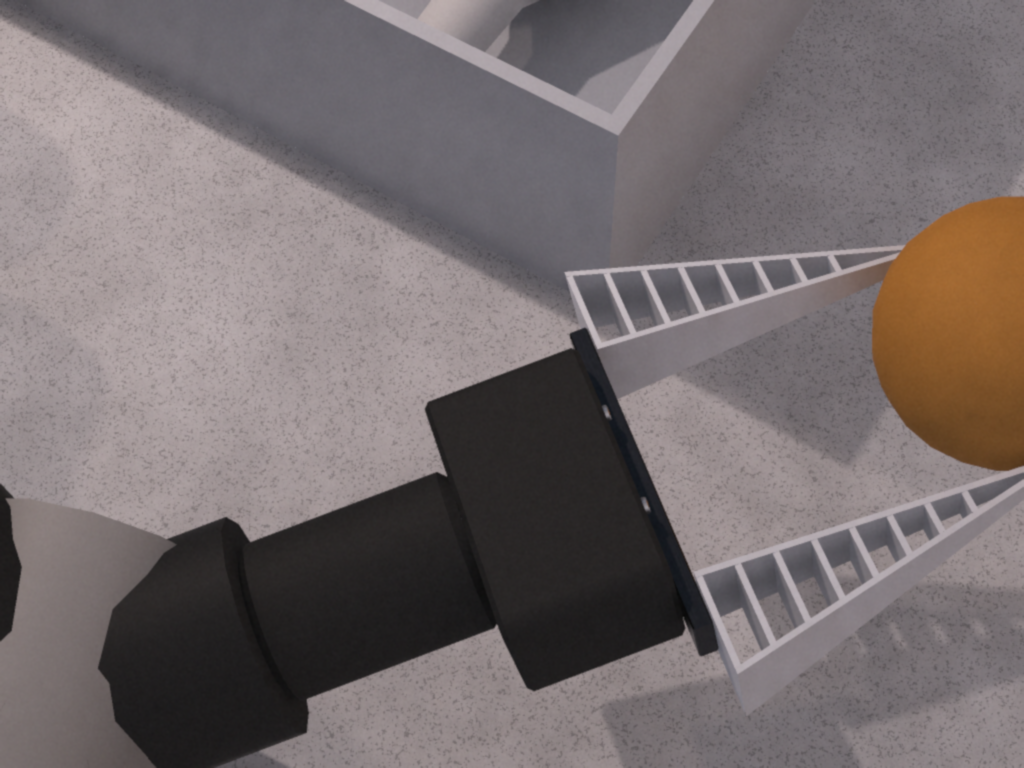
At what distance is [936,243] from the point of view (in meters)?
0.458

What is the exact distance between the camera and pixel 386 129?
61.1cm

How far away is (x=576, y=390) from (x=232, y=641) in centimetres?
12.3

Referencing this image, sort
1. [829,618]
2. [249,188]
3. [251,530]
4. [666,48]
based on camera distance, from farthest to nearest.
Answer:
1. [249,188]
2. [251,530]
3. [666,48]
4. [829,618]

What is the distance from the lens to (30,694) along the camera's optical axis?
432 mm

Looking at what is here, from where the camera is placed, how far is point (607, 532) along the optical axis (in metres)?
0.444

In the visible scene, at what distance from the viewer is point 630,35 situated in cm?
68.8

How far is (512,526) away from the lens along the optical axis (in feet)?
1.480

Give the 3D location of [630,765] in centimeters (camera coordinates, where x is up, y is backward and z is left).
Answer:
(-13.3, -55.2, -4.1)

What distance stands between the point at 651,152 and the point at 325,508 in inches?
7.05

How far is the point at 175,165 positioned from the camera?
0.667 m

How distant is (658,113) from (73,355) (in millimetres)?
250

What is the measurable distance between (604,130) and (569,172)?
3.7cm

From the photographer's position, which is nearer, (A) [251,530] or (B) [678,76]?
(B) [678,76]

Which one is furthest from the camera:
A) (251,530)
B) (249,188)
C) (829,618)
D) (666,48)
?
(249,188)

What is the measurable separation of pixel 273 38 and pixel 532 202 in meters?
0.117

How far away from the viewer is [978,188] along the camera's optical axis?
65.4 cm

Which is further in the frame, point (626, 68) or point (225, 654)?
point (626, 68)

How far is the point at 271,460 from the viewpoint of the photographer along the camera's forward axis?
0.606m

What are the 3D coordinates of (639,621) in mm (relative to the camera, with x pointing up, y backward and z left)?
(-67, -450, -36)

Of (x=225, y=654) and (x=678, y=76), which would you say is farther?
(x=678, y=76)

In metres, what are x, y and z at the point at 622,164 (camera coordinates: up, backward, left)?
(0.076, -0.546, -0.038)

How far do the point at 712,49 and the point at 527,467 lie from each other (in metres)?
0.200
